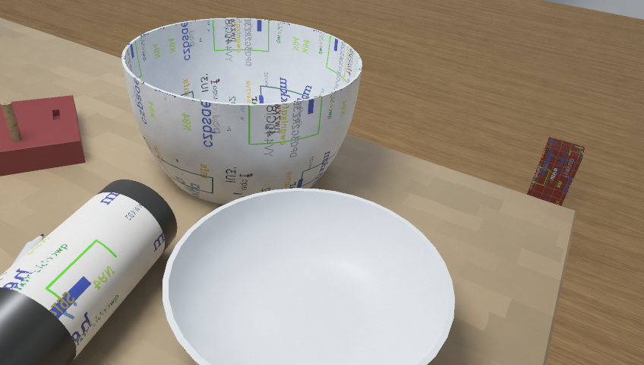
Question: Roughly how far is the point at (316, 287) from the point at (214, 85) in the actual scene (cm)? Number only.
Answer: 24

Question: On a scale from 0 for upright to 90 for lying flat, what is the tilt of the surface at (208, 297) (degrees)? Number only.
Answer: 50

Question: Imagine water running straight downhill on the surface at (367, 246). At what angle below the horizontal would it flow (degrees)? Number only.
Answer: 49

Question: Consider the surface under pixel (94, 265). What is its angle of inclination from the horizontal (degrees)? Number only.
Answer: 43

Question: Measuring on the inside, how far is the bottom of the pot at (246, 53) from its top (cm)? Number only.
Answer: 9

